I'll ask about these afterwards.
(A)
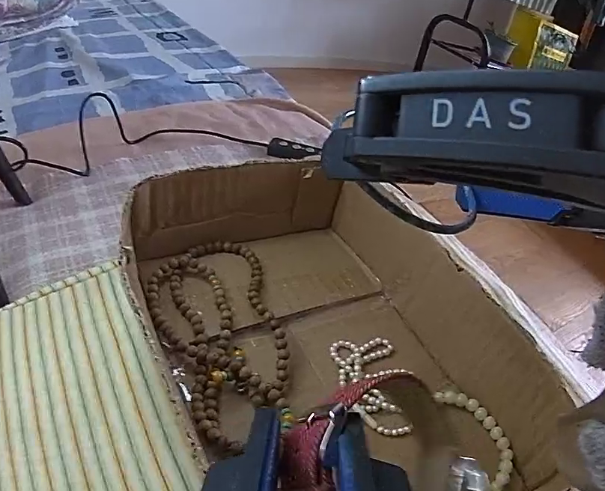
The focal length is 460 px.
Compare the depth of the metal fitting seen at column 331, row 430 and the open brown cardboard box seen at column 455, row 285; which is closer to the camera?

The nearer one is the metal fitting.

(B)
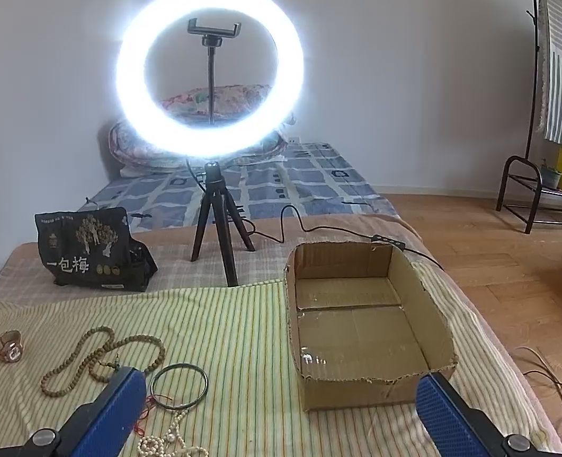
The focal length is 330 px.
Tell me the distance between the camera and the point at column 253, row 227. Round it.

The point at column 253, row 227 sits about 71 cm away.

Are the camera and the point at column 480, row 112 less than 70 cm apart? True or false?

false

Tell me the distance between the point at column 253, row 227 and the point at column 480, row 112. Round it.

It comes to 178 cm.

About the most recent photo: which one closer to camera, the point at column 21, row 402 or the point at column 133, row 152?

The point at column 21, row 402.

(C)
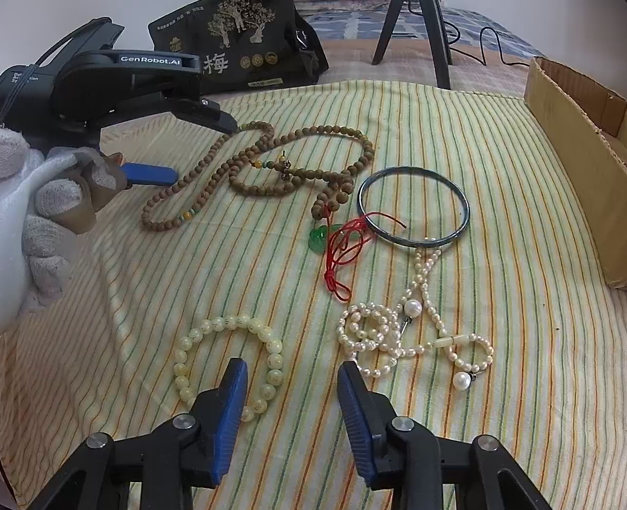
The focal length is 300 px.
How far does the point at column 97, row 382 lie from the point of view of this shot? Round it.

Its depth is about 14 cm.

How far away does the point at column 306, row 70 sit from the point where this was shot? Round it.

About 29 cm from the camera.

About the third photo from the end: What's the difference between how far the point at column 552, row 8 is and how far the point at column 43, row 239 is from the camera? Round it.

Around 153 cm deeper.

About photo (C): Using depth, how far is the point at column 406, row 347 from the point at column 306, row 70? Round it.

They're about 31 cm apart.

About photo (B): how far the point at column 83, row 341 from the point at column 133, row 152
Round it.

I'd say 98 cm.

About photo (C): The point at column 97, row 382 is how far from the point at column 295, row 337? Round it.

Around 13 cm.

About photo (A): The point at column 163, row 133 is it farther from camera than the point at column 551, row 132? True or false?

true

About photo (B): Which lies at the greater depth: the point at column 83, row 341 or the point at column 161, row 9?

It's the point at column 83, row 341.

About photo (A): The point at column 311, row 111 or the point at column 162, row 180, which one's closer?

The point at column 162, row 180 is nearer the lens.

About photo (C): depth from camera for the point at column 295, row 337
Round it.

14 cm.

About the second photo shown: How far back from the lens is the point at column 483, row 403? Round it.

The camera is 28 cm from the point at column 483, row 403.

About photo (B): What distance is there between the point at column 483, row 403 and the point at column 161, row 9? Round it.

Roughly 62 cm in a straight line.

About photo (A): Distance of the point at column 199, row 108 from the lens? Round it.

The camera is 52 cm from the point at column 199, row 108.

